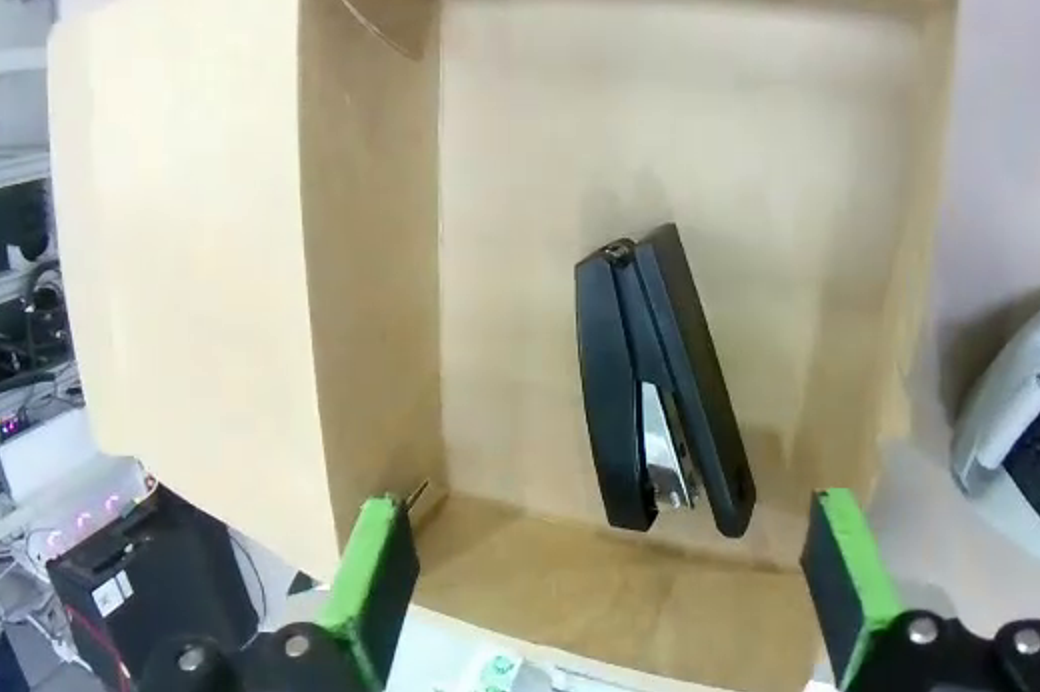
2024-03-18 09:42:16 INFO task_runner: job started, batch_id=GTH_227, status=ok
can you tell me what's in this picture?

a black stapler lies in an open cardboard box, with two green-and-black gripper fingers at the bottom of the view and some cluttered equipment off to the left.

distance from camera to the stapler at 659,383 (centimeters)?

25.5 centimeters.

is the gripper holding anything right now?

no, the gripper is open and there's nothing between its fingers.

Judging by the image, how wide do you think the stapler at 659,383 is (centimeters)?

5.2 centimeters.

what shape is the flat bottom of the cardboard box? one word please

rectangle

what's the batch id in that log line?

the batch id is GTH_227.

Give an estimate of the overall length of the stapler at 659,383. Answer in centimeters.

10.4 centimeters.

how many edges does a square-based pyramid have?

eight edges

